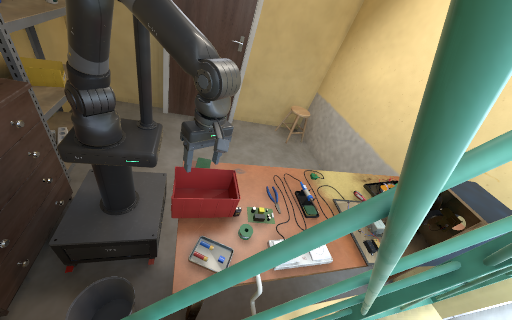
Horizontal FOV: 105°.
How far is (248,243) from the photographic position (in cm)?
73.1

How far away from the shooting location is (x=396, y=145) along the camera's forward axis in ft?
5.733

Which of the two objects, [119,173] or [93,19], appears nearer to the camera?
[93,19]

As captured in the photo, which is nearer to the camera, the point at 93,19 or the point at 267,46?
the point at 93,19

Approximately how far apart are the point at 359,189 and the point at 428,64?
1.254m

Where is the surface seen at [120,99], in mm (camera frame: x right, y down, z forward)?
(-1657, -740, 2392)

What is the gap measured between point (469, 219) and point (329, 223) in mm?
1230

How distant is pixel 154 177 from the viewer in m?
1.374

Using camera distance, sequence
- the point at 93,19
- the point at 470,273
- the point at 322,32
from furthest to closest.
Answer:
the point at 322,32 → the point at 93,19 → the point at 470,273

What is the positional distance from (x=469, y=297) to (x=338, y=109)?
1.957 metres

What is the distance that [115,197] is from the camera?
3.412ft

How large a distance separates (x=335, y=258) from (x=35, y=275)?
153.9 cm

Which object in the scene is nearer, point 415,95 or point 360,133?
point 415,95

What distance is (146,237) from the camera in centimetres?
107.1

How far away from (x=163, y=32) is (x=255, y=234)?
2.252ft

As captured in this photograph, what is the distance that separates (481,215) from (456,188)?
0.425 feet

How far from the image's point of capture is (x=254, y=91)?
2.681 m

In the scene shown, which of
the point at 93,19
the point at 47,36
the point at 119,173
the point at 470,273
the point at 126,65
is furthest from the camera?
the point at 126,65

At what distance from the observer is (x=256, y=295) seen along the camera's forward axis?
628 mm

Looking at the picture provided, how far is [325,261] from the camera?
0.746 meters

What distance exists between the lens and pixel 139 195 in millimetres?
1240

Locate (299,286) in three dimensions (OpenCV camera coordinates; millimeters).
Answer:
(315, 915, 1415)

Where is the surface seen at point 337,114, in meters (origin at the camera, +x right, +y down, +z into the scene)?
(1.024, -0.572, 2.459)
